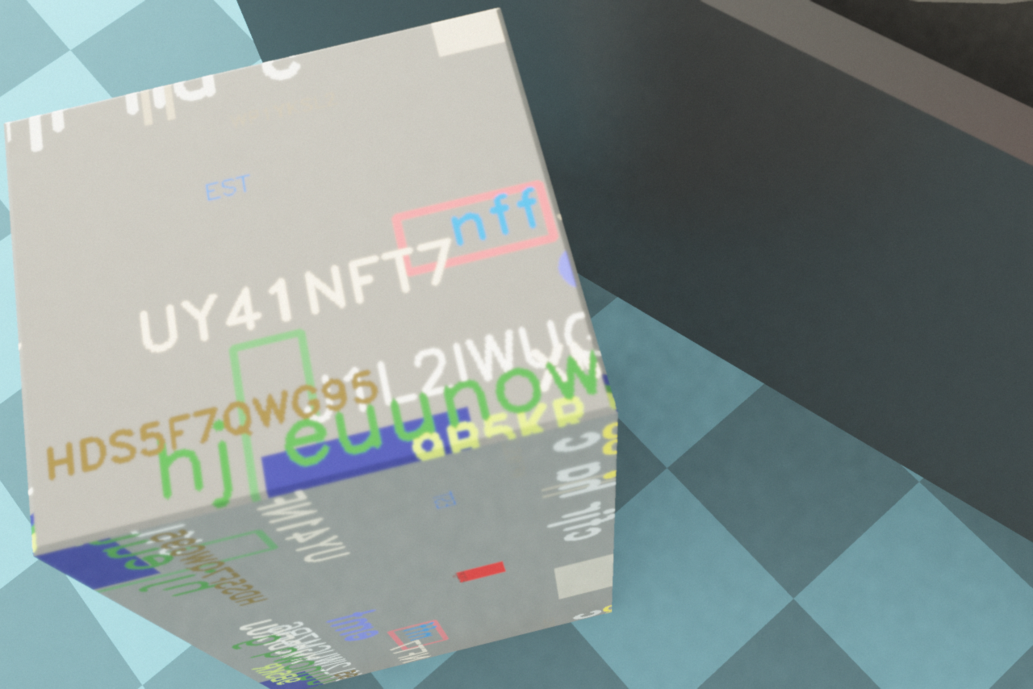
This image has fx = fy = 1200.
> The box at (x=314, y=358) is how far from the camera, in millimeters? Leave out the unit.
157
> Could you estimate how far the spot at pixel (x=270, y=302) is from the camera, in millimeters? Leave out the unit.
161
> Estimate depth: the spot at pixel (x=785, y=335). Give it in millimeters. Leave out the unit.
260
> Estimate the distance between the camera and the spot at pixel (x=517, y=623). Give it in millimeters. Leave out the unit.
255
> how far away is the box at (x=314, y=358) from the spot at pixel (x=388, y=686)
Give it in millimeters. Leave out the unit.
130
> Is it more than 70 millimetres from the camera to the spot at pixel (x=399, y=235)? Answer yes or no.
yes
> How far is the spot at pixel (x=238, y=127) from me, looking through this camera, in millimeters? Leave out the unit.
173
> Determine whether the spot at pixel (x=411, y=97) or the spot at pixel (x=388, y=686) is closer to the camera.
spot at pixel (x=411, y=97)
